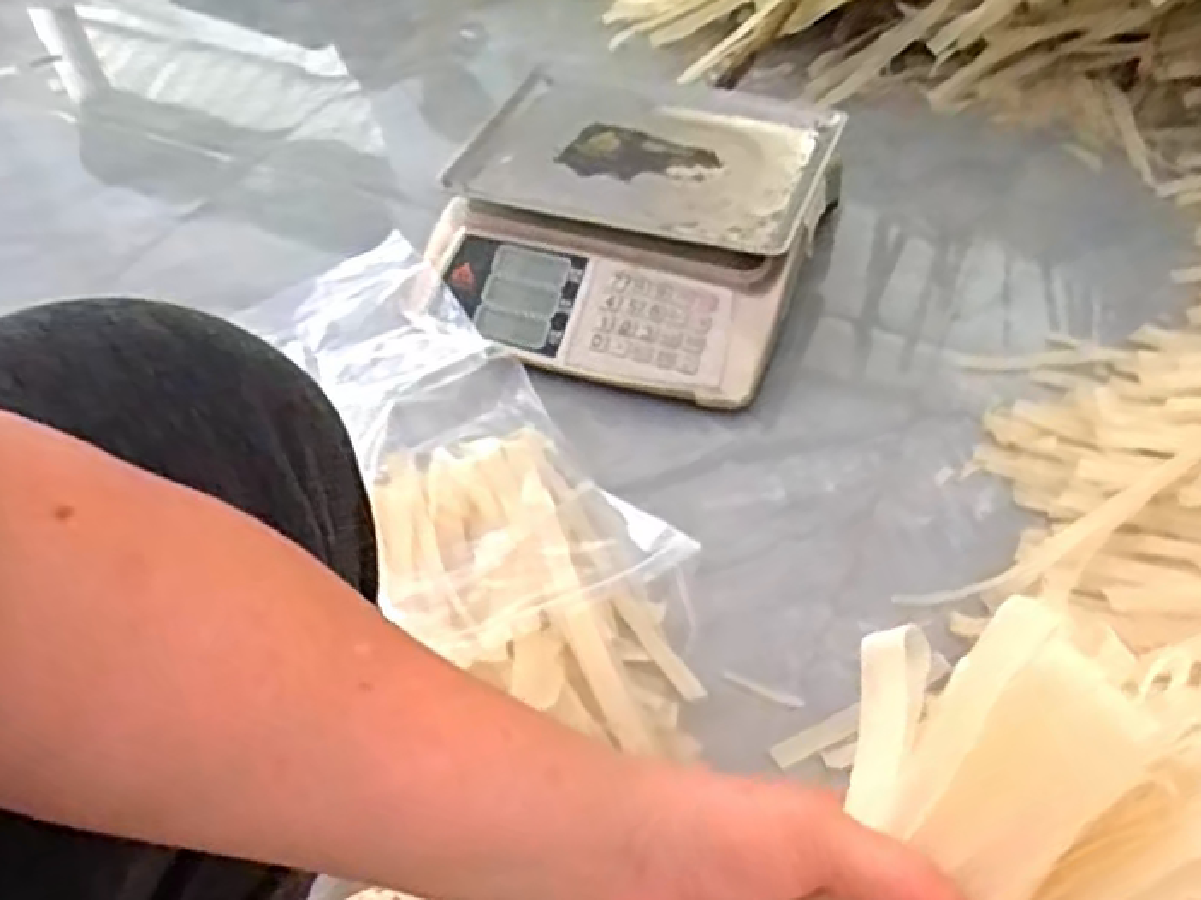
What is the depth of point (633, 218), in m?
0.973
